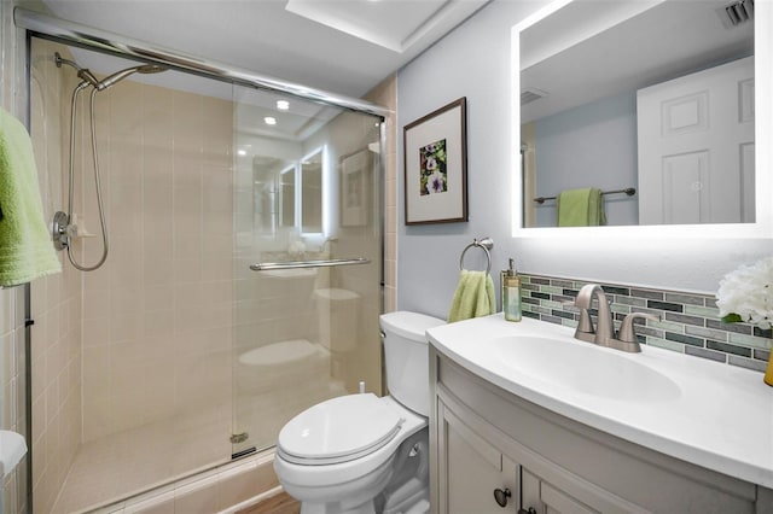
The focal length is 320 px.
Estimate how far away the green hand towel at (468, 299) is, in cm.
127.1
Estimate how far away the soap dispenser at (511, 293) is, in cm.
116.5
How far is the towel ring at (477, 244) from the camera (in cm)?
134.0
